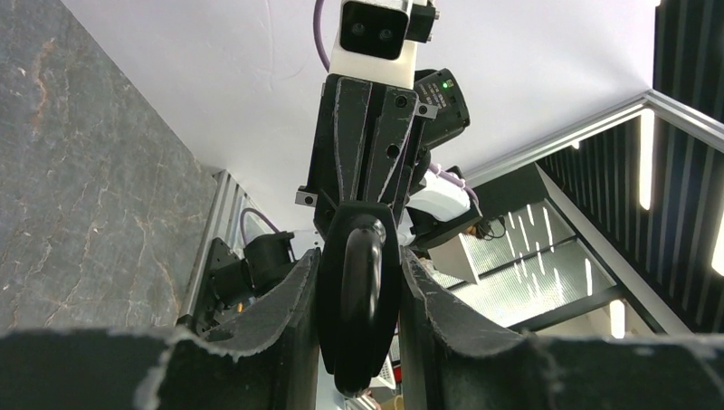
How far do you reckon the surface at column 500, row 71 is from the surface at column 38, row 125?
=> 0.76m
Looking at this photo, what's the depth of the surface at column 545, row 31?
=> 0.75m
Determine whether the surface at column 648, row 197 is positioned farther from the camera than the surface at column 500, row 305.
=> no
What's the depth of the surface at column 646, row 125 in this frame?
=> 2.90m
what depth is the surface at column 684, row 74 at
=> 2.32m
depth of the surface at column 38, row 125
=> 0.45m
How far from the camera would you say the surface at column 500, row 71 is?
=> 0.79m
